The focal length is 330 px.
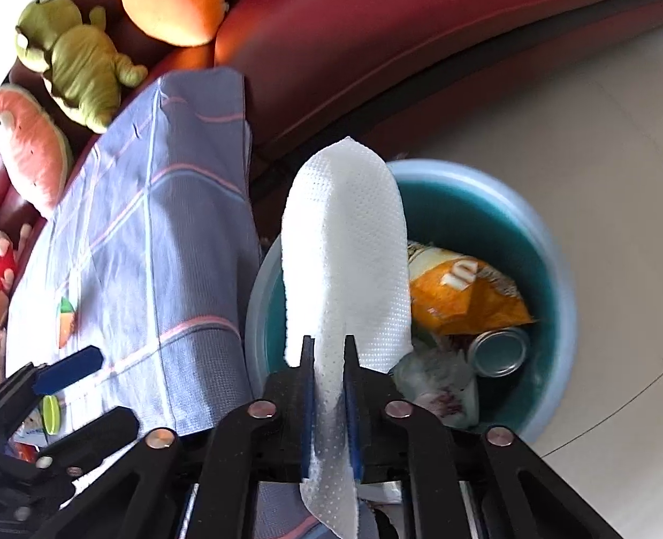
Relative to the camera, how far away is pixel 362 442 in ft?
0.23

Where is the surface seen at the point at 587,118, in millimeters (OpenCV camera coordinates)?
(605, -351, 537)

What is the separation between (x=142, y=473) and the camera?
0.05 meters

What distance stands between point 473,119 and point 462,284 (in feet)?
2.10

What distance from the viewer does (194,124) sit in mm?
339

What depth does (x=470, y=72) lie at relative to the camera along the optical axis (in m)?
0.45

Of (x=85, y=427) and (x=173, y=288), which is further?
(x=173, y=288)

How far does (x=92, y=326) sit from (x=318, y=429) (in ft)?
0.97

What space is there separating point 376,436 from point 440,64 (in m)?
0.53

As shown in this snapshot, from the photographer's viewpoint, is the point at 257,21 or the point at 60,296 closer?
the point at 60,296

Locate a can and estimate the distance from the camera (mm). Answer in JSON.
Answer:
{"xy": [500, 350], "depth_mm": 240}

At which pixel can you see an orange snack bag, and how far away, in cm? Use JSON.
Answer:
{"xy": [465, 294], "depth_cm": 20.8}

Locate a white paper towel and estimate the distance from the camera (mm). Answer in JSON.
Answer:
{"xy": [346, 240], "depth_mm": 125}

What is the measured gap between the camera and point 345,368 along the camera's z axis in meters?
0.10

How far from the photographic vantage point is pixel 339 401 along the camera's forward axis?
9.7 cm

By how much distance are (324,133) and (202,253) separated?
33.7 centimetres

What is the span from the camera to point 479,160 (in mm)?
644

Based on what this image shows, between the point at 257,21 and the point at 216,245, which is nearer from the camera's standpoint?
the point at 216,245

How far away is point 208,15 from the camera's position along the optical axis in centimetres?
55.4

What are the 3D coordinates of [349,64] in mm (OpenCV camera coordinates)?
(25, -280, 386)

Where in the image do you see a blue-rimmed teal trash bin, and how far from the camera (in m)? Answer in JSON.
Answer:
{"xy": [437, 166], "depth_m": 0.217}
